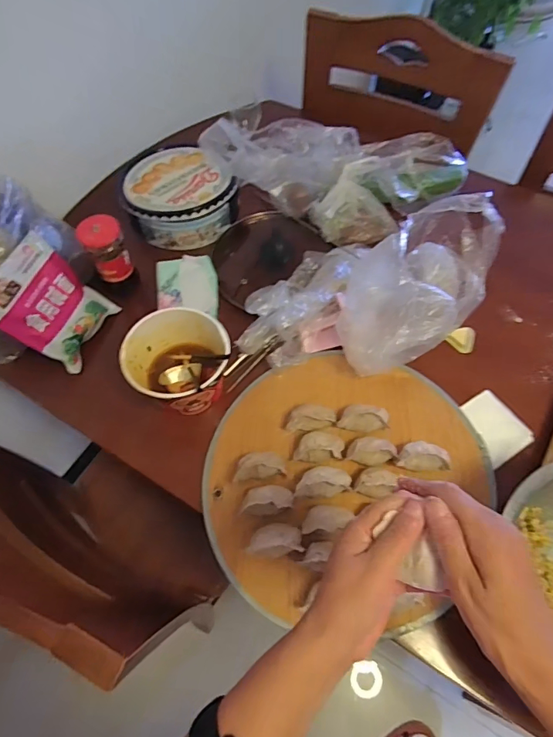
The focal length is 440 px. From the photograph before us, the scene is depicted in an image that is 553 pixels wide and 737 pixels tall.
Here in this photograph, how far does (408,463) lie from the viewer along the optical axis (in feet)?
1.965

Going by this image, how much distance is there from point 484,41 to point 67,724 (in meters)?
2.840

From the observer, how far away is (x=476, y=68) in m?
0.858

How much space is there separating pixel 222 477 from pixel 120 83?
0.955m

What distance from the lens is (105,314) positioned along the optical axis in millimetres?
748

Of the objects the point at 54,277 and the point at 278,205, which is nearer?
the point at 54,277

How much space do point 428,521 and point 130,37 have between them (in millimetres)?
1196

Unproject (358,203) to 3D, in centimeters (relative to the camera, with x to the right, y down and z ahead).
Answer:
(15.0, -30.2, 79.9)

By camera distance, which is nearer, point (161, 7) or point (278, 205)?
point (278, 205)

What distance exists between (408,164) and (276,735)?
0.867 meters

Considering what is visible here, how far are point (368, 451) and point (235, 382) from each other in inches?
9.25

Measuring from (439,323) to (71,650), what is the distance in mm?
590

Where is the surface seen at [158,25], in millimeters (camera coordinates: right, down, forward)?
(-281, -816, 1041)

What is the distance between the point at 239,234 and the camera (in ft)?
2.885

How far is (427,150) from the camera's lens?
849 mm

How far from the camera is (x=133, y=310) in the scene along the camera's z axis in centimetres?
78.2

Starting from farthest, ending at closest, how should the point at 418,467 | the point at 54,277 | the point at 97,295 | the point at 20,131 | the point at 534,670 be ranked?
the point at 20,131 → the point at 97,295 → the point at 54,277 → the point at 418,467 → the point at 534,670

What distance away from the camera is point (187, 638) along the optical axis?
4.207ft

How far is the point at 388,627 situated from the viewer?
1.783ft

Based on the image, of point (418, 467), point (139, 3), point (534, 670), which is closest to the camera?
point (534, 670)

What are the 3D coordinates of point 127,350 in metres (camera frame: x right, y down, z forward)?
(-0.211, -0.026, 0.621)

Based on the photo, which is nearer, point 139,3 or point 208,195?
point 208,195

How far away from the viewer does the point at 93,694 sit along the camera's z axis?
47.85 inches
